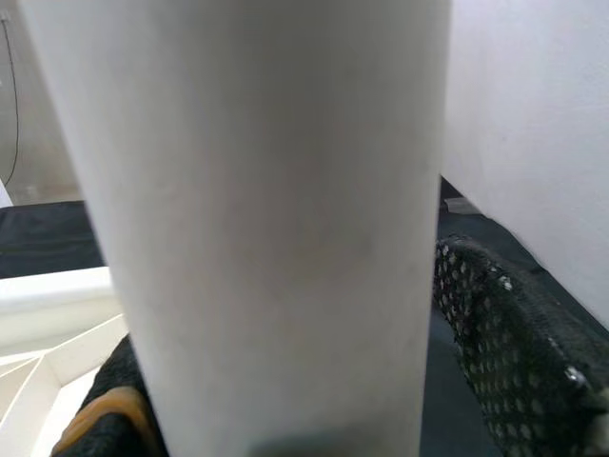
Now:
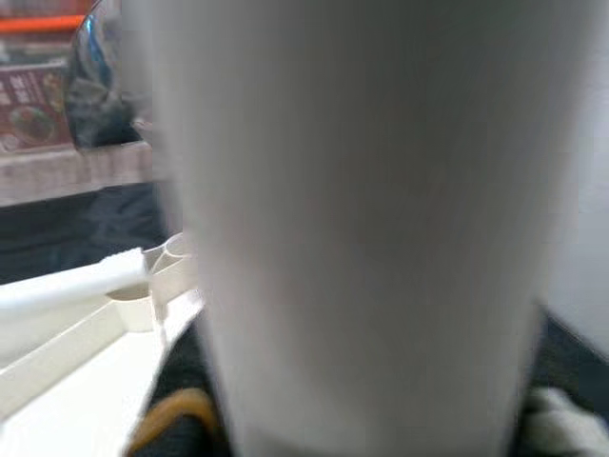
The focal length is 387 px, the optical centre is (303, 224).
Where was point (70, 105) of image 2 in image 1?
hidden
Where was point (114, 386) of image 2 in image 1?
hidden
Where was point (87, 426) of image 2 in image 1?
hidden
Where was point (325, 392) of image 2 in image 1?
out of view
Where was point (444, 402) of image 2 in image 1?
out of view
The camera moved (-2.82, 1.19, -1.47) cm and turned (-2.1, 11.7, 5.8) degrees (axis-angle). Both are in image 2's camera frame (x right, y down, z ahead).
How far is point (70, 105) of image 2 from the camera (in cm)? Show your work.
Same point in image 1: hidden, so can't triangulate
Depth by eye ≈ 85.0 cm
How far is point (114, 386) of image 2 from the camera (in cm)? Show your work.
Same point in image 1: hidden, so can't triangulate
Depth by eye ≈ 25.8 cm
